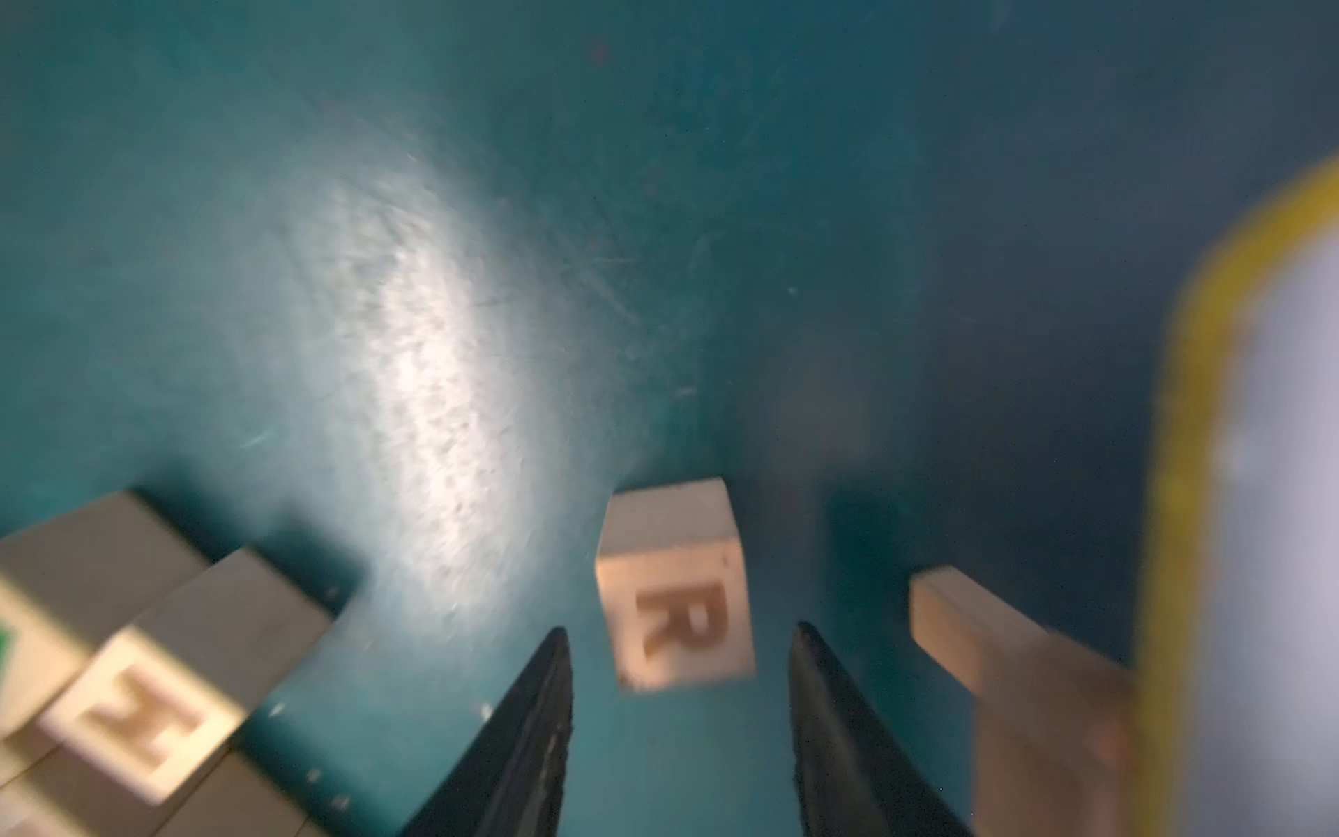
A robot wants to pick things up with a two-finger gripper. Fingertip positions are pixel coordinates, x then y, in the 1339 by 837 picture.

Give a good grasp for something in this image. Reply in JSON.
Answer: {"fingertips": [[570, 573], [777, 539]]}

